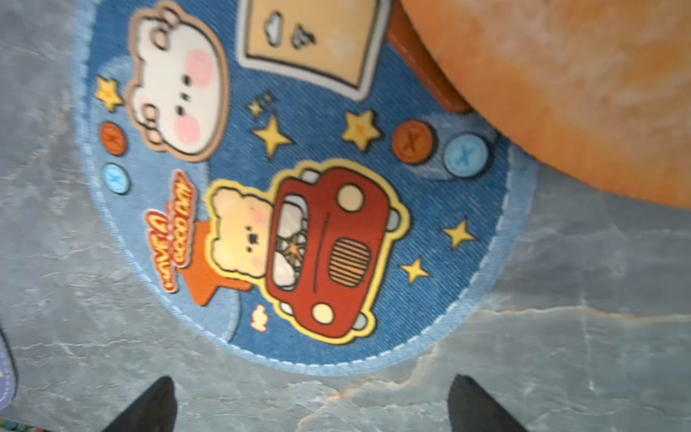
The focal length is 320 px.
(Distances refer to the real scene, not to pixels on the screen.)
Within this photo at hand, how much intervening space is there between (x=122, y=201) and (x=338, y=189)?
4.01 inches

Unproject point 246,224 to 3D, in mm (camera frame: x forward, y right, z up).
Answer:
(129, -42, -3)

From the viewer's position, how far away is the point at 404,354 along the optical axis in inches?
5.47

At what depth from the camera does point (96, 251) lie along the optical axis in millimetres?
150

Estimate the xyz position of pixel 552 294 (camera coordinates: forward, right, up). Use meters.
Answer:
(0.120, 0.071, -0.026)

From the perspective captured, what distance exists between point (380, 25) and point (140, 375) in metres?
0.213

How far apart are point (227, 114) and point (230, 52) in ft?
0.065

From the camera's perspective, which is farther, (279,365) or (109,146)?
(279,365)

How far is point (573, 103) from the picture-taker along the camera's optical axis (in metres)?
0.093

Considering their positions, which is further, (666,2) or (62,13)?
(62,13)

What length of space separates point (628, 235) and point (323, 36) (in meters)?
0.112

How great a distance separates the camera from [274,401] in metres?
0.164

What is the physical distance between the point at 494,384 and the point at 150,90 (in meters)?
0.177

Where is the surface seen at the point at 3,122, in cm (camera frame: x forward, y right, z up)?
(13.3, -16.4, 4.2)

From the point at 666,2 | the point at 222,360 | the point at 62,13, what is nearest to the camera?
the point at 666,2

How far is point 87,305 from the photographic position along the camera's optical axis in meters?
0.166

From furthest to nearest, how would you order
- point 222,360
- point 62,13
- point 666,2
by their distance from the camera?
point 222,360 → point 62,13 → point 666,2

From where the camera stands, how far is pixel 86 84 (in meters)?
0.120

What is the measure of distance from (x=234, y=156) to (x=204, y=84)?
0.026 metres

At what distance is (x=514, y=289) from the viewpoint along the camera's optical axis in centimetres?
12.2

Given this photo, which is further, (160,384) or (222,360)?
(222,360)

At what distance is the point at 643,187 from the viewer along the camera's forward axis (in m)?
0.098

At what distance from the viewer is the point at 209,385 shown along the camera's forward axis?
0.170 m
